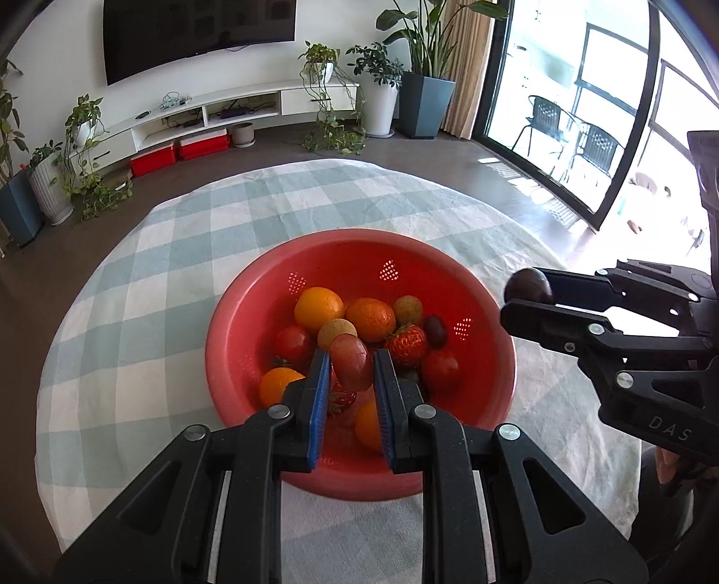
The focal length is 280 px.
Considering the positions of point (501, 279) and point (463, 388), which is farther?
point (501, 279)

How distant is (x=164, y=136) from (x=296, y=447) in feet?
6.68

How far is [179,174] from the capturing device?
1.40 m

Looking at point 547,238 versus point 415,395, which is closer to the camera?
point 415,395

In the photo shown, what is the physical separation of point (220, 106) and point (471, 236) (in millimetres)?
1959

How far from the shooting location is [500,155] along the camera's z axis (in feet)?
6.59

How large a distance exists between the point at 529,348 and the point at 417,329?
0.13m

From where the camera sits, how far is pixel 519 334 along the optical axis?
0.11 metres

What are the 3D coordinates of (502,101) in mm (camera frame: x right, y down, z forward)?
(1419, -1743, 1874)

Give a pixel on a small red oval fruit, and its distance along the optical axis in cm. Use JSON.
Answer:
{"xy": [352, 362], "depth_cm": 11.6}

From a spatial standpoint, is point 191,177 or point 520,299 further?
point 191,177

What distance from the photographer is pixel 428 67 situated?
1487mm

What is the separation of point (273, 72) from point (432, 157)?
1313 mm

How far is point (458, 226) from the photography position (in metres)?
0.34

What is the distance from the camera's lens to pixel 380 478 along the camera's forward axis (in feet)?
0.35

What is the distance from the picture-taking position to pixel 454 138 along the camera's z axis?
2114 mm

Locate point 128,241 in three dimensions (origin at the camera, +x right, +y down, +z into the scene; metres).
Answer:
(-0.301, -0.063, 0.283)

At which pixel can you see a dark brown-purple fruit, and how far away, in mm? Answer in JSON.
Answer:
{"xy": [526, 284], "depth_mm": 115}

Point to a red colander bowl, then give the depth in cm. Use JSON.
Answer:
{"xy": [251, 310], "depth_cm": 18.5}

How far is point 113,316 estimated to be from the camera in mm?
207
